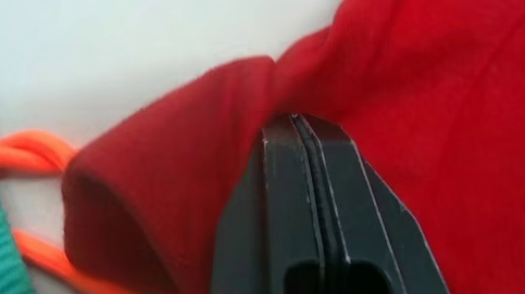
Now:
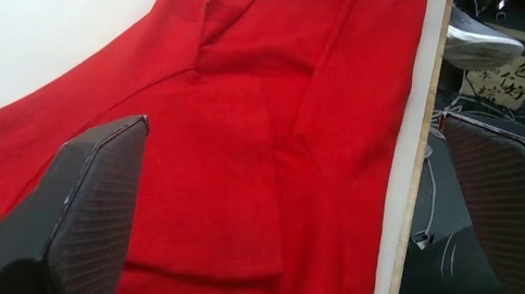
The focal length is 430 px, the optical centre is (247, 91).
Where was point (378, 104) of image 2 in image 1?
out of view
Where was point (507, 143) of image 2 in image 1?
on the gripper
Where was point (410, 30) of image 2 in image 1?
out of view
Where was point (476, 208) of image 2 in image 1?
on the gripper
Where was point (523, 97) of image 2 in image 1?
out of view
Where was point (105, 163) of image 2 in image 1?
on the gripper
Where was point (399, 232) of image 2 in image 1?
out of view
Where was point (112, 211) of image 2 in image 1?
on the gripper
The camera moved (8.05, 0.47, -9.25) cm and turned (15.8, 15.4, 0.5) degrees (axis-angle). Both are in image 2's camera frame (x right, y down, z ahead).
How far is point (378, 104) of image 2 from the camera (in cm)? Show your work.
Match in image 1: out of view, so can't triangulate
Estimated depth ≈ 27.0 cm
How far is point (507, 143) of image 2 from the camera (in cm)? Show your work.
Match in image 1: it moves with the camera, so can't triangulate
Estimated depth ≈ 7.7 cm
